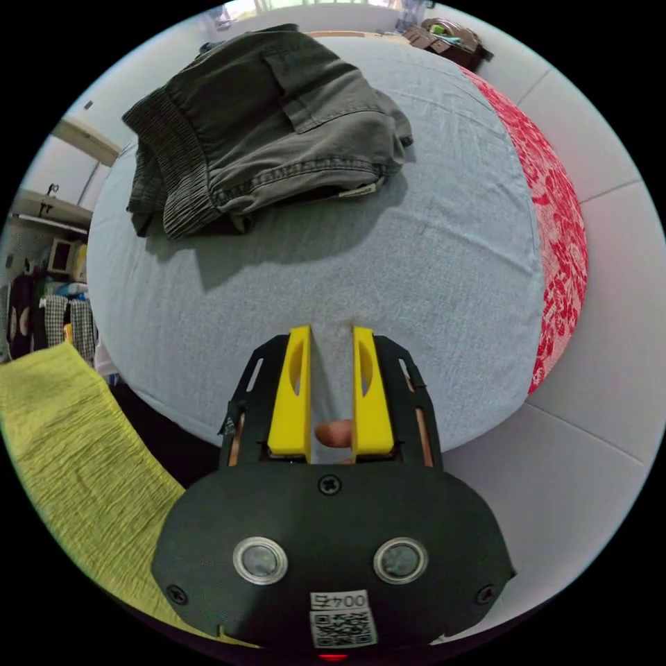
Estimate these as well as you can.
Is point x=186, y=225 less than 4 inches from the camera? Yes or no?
No.
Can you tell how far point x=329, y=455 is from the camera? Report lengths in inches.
13.5 inches.
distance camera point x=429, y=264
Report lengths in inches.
11.8 inches.
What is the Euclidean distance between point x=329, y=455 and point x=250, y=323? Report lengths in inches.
11.5 inches.
